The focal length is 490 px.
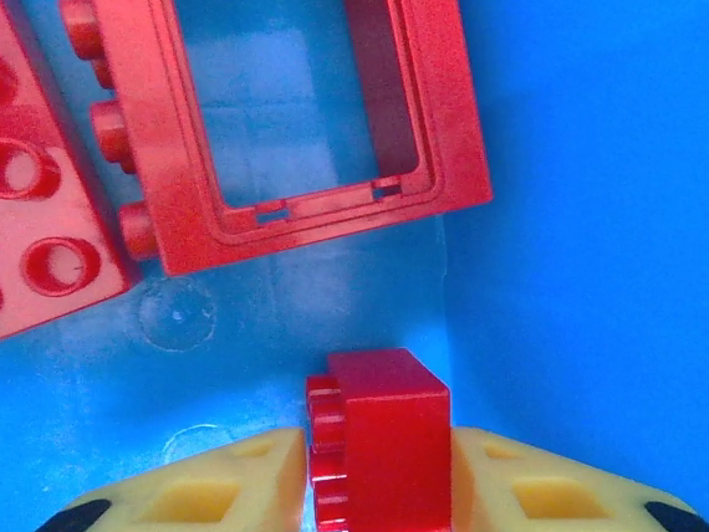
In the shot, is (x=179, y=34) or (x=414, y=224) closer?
(x=179, y=34)

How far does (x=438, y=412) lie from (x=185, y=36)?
8.7 centimetres

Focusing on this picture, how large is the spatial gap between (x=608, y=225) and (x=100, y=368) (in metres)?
0.098

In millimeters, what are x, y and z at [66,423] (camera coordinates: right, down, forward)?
(-58, 32, 99)

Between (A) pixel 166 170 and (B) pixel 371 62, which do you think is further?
(B) pixel 371 62

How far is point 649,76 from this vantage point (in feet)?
0.208

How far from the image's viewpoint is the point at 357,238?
114 millimetres

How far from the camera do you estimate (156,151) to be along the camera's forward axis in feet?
0.238

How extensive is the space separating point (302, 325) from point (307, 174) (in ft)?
0.112

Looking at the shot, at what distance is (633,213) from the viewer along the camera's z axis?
0.069 m

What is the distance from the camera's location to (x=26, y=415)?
0.097m

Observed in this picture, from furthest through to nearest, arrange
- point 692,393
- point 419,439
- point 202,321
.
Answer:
point 202,321 → point 419,439 → point 692,393

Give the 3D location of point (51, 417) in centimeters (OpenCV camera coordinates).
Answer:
(-6.1, 3.0, 9.8)

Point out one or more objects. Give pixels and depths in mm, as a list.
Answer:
- blue bin (588, 220): 76 mm
- red studded brick (15, 208): 80 mm
- small red brick (388, 431): 84 mm

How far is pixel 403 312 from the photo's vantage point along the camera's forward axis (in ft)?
0.388

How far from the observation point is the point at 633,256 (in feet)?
0.228

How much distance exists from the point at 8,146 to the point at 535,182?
3.39 inches

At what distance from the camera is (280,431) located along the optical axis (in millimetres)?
86
